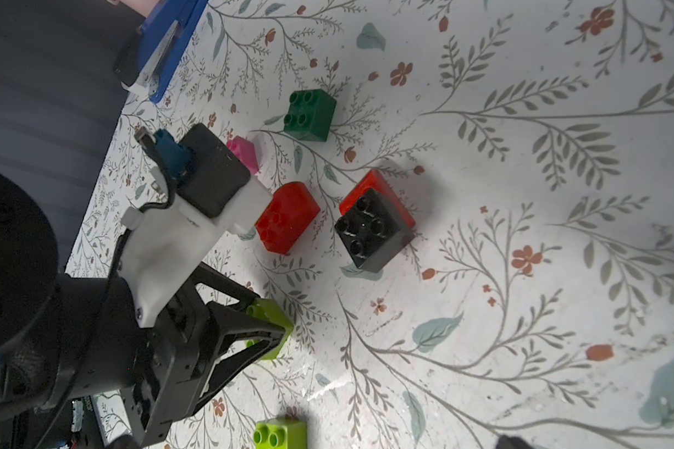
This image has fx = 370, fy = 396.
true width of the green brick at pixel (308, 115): 3.5 cm
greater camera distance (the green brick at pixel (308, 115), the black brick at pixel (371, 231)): the green brick
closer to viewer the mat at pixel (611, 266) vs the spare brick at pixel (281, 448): the mat
